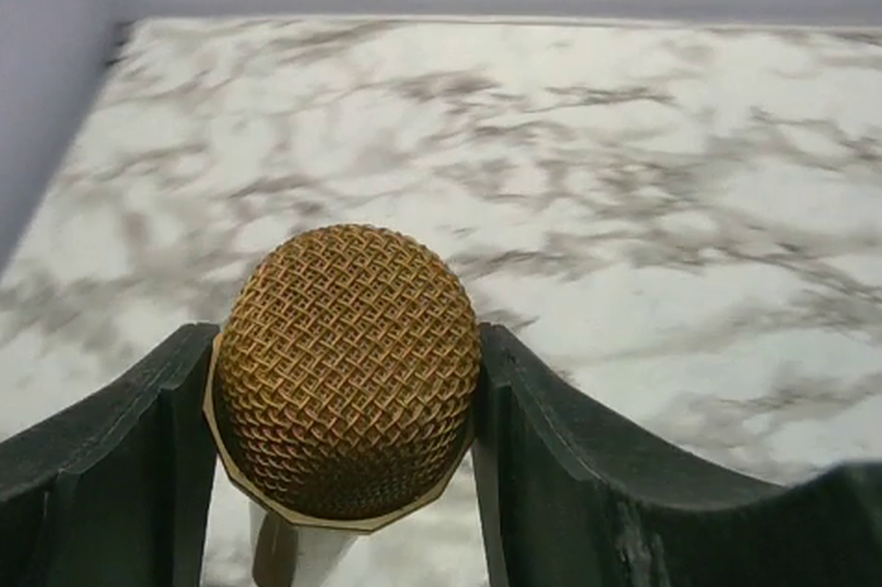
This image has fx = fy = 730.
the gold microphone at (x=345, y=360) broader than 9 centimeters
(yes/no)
No
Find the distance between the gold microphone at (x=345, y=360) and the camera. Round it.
About 11 centimeters.
